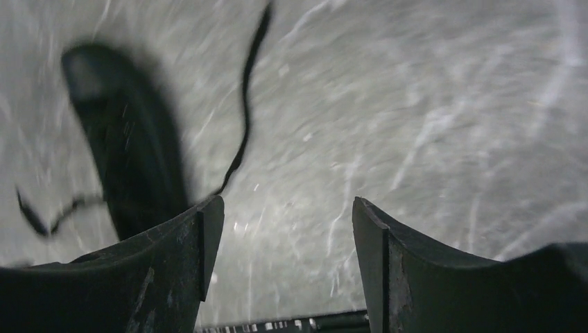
(1) I want to know how far the surface at <37, 21> is from the camera.
Solution: 31.4 centimetres
(2) Let me know the depth of the surface at <140, 69>.
Solution: 30.8 centimetres
(3) hey which is further back, the surface at <513, 77> or the surface at <376, 257>
Solution: the surface at <513, 77>
(4) For the log: distance between the surface at <140, 69> and the surface at <498, 229>?
Solution: 39.4 centimetres
(5) What distance is the surface at <89, 55> from the camera at?
Solution: 27.0 centimetres
(6) Depth reading at the surface at <219, 176>?
Solution: 33.0 centimetres
(7) How far from the camera would you say the surface at <498, 229> is?
Solution: 29.1 centimetres
